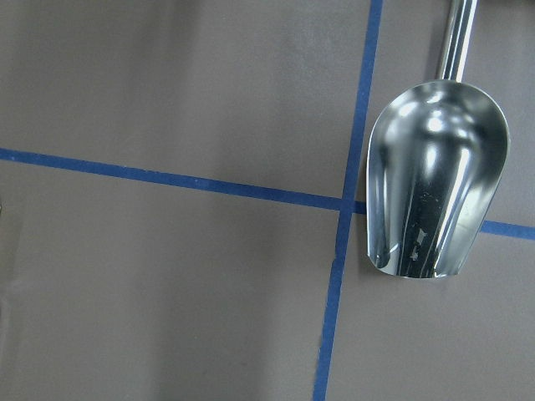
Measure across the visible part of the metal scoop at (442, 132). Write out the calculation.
Real span ≈ 19.3 cm
Endpoints: (399, 275), (467, 52)
Apparent span = sqrt((467 - 399)^2 + (275 - 52)^2) = 233 px
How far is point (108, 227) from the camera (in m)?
0.326
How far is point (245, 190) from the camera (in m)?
0.322
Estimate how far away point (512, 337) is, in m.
0.302
